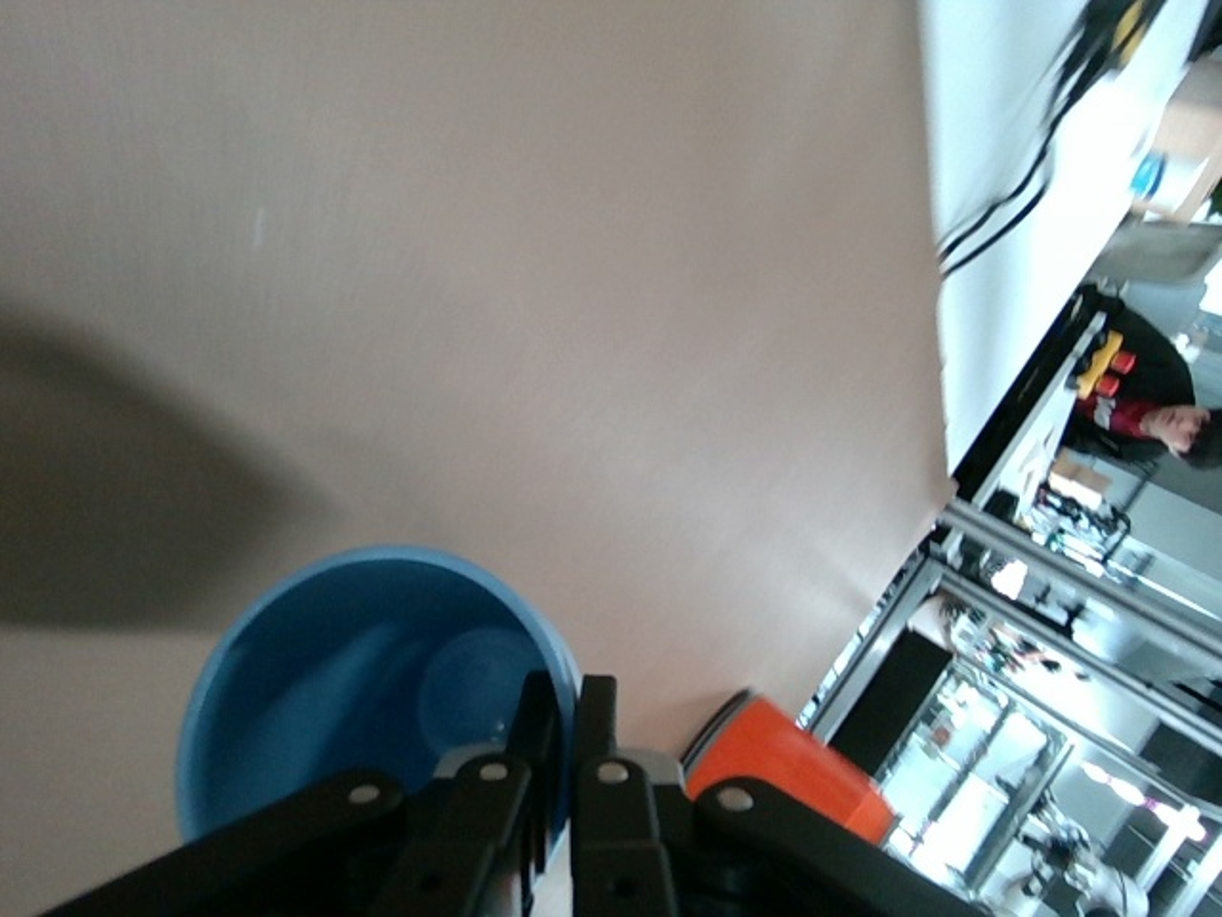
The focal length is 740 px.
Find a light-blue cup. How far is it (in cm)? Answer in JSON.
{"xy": [388, 658], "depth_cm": 21.6}
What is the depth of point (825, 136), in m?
0.38
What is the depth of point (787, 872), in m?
0.10
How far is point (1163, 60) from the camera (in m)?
0.81
